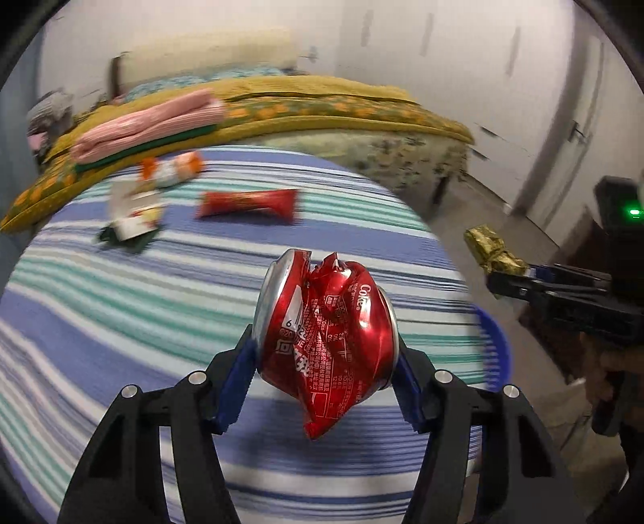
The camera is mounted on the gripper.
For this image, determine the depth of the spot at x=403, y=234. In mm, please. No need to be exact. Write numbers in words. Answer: three hundred millimetres
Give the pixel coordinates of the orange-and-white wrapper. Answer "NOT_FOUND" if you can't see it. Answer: x=173, y=169
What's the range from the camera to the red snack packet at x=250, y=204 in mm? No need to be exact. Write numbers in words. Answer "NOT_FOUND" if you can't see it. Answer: two hundred sixty-four millimetres
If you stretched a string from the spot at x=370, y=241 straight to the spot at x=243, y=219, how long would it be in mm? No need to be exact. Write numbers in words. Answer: one hundred fifty millimetres
